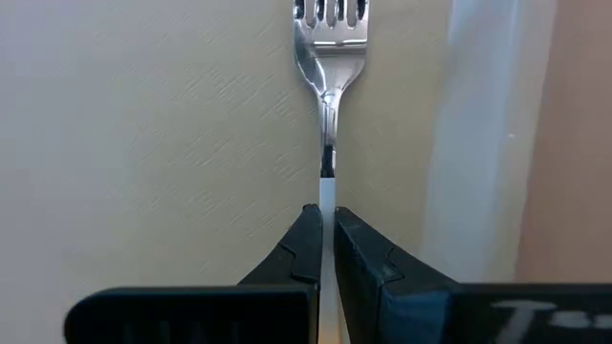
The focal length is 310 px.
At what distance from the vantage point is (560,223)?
0.350 feet

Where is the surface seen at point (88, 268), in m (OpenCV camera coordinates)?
(-0.097, 0.044, 0.137)

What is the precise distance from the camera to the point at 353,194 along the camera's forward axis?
0.117 meters

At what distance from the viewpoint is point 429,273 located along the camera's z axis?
6.3cm

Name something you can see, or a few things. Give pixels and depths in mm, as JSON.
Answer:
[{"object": "fork", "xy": [329, 57], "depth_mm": 106}]

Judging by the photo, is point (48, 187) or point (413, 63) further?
point (48, 187)

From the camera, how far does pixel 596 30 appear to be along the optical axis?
3.98 inches

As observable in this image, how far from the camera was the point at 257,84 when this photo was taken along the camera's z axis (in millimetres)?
118

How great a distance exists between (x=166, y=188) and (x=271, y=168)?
4.5cm

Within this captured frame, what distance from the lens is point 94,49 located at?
0.422 ft

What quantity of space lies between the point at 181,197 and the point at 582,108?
149 millimetres

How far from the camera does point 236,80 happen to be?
4.67 inches

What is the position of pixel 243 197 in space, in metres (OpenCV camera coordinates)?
(-0.024, 0.010, 0.122)

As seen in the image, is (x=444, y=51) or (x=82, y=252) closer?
(x=444, y=51)

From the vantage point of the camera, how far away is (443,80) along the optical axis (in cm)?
10.8

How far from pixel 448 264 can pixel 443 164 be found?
3.6cm

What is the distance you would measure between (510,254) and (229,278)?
0.106 m
